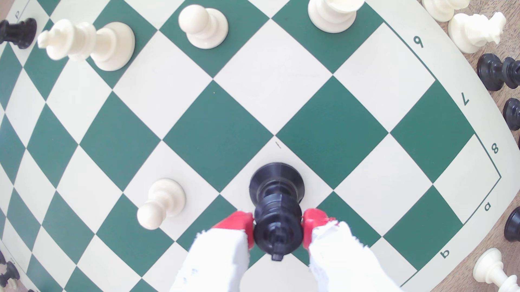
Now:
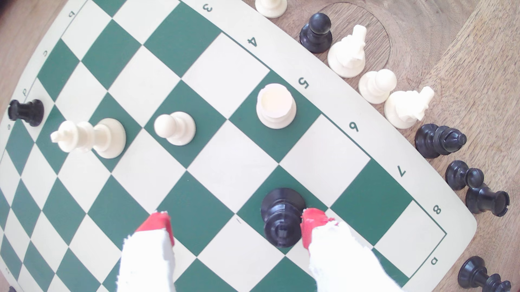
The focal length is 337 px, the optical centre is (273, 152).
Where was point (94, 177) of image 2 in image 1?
[91, 94]
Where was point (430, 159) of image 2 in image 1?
[491, 92]
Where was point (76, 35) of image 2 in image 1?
out of view
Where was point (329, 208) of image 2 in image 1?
[389, 132]
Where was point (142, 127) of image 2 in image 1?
[157, 30]
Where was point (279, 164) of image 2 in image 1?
[333, 74]
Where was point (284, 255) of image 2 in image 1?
[332, 191]
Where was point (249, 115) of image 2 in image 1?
[298, 14]
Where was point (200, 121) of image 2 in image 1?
[234, 20]
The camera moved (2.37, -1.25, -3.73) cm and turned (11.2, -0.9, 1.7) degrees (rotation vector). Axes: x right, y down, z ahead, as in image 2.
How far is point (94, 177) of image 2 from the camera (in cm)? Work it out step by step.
In image 1: (91, 94)
Lens distortion: too large to triangulate
Depth by eye ≈ 18.1 cm
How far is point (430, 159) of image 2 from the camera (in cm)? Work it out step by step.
In image 1: (491, 92)
Lens distortion: too large to triangulate
Depth by eye ≈ 17.5 cm
